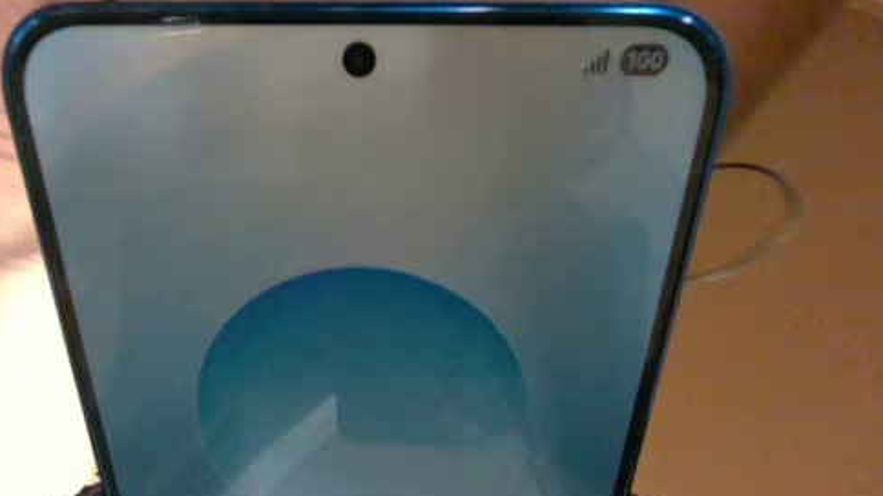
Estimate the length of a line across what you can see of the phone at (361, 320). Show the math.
True size ~ 7.5 cm
Endpoints: (62, 320), (670, 320)
Apparent size = 670 - 62 = 608 px
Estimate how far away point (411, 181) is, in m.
0.065
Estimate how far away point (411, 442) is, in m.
0.080
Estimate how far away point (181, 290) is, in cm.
7.2
